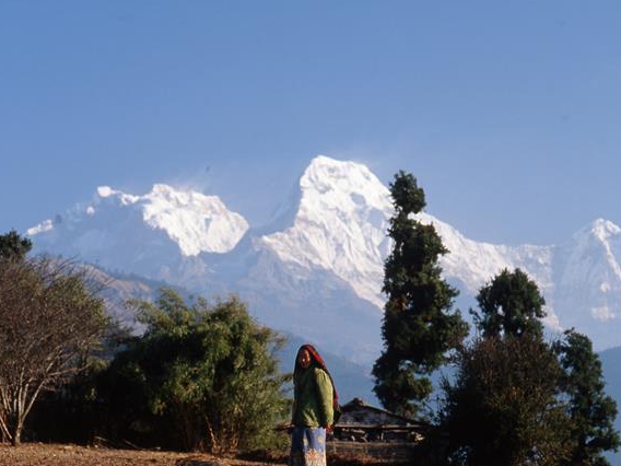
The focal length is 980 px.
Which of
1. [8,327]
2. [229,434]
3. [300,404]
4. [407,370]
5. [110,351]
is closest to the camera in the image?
[300,404]

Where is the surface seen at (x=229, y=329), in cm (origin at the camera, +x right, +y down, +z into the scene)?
(-213, 253, 2558)

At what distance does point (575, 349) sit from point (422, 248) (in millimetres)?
8942

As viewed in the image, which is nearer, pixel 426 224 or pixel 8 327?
pixel 8 327

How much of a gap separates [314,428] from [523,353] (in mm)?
11068

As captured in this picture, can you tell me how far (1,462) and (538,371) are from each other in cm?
1178

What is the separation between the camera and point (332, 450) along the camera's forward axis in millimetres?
26680

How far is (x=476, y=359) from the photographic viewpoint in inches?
882

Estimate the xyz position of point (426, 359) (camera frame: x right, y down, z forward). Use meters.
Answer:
(4.49, 4.87, 37.79)

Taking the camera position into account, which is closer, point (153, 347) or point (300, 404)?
point (300, 404)

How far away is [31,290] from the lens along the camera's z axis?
21.3 m

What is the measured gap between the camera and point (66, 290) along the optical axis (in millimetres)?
23816

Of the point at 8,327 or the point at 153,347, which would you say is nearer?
the point at 8,327

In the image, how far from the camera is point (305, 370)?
500 inches

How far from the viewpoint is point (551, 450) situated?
2103 cm

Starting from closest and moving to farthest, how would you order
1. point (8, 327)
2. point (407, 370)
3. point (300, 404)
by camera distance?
point (300, 404) → point (8, 327) → point (407, 370)

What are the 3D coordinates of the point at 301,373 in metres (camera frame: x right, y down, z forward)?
(-0.12, 1.83, 12.73)

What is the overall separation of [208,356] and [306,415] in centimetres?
1270

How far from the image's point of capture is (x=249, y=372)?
25.6 meters

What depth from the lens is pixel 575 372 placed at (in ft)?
135

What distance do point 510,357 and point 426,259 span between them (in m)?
16.6

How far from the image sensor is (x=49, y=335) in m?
20.7

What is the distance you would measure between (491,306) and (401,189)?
6.09 m
